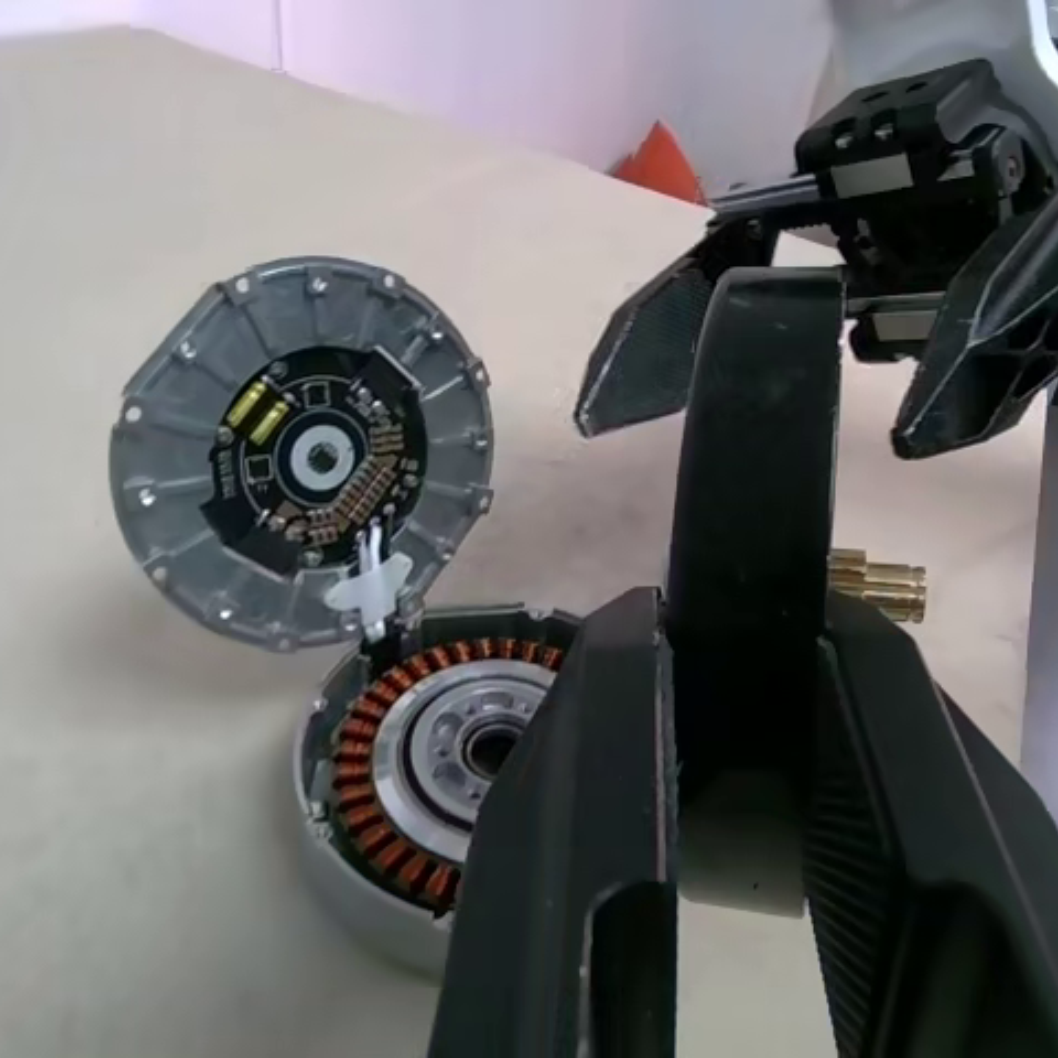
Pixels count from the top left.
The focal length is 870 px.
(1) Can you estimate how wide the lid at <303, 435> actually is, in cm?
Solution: 8.6
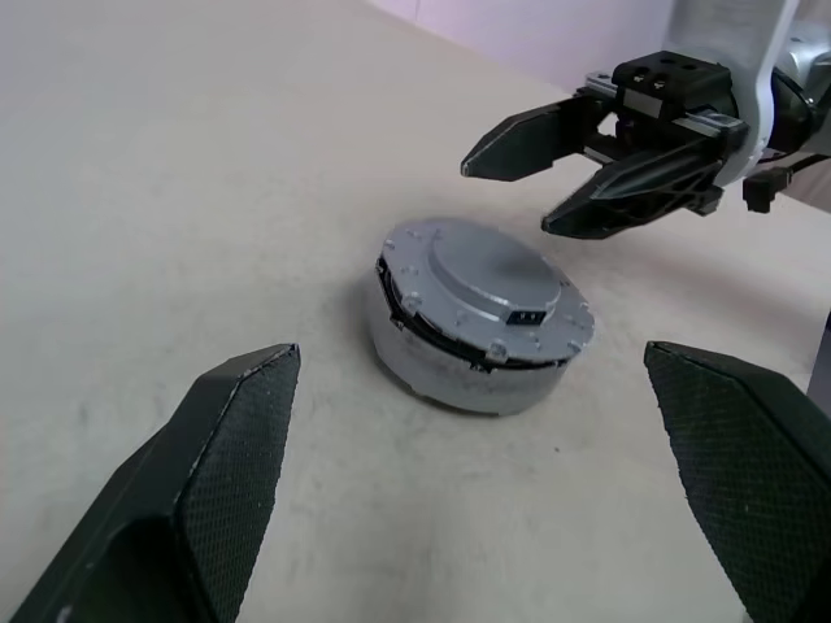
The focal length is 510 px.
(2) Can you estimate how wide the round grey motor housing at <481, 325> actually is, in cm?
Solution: 8.4
